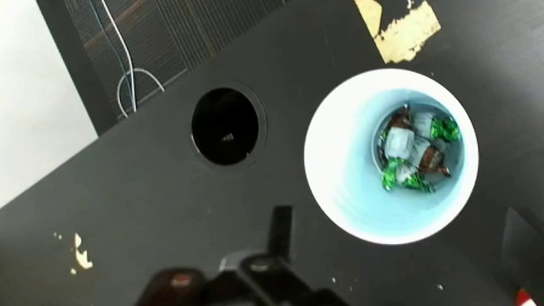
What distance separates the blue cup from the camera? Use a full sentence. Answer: Along the camera's viewing axis, the blue cup is 296 millimetres out.
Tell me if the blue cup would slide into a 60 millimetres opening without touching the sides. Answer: Nope
